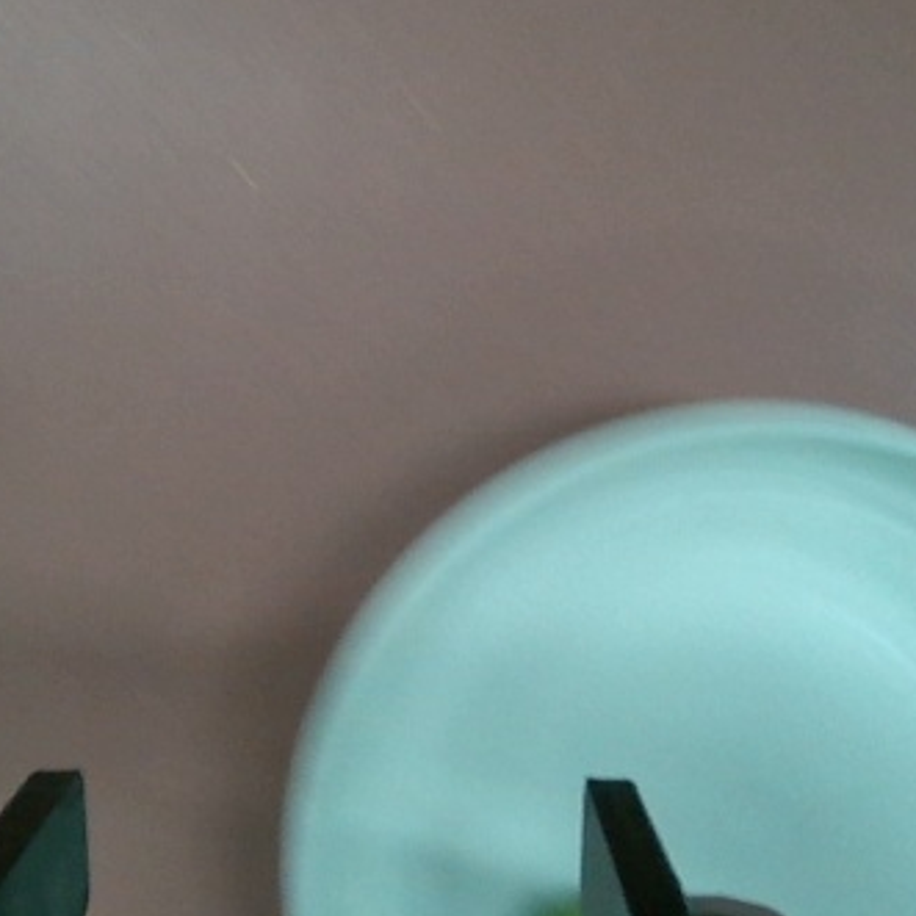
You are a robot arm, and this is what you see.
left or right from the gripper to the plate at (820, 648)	Right
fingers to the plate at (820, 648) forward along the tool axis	7.8 centimeters
